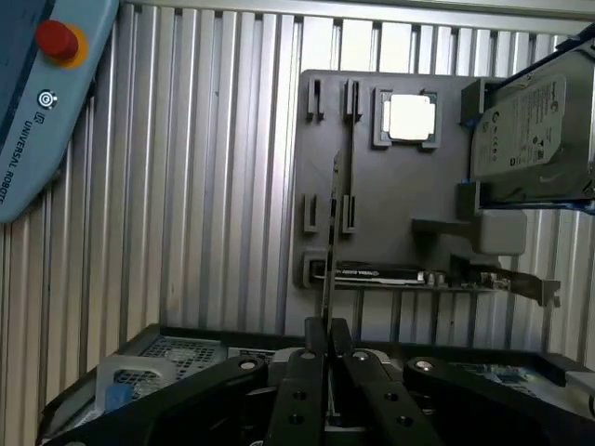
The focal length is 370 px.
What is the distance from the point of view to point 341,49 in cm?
36.9

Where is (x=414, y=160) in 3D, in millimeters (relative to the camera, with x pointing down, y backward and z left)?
(-67, -367, -118)

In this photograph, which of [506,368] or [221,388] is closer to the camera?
[221,388]

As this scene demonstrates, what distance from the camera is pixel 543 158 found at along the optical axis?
0.860ft

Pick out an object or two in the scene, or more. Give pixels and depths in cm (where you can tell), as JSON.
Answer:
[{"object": "thin strip", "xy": [328, 269]}, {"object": "hard drive", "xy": [530, 129], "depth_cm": 27.6}]

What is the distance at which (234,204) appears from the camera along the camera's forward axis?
369 mm

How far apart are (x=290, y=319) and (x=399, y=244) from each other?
0.134 metres

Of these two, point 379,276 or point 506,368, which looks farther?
point 506,368

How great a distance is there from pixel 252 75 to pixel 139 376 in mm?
293

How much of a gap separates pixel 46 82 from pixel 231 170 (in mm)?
181

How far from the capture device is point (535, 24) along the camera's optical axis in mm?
372

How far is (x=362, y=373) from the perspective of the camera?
0.099 meters

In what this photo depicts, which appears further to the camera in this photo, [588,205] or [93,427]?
[588,205]

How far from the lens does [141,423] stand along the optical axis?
0.248ft

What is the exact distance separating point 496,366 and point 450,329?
0.053m

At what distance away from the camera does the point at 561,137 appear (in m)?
0.245

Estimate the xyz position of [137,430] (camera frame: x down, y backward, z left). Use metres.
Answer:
(0.041, -0.073, 0.032)

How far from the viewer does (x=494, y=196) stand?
324 mm
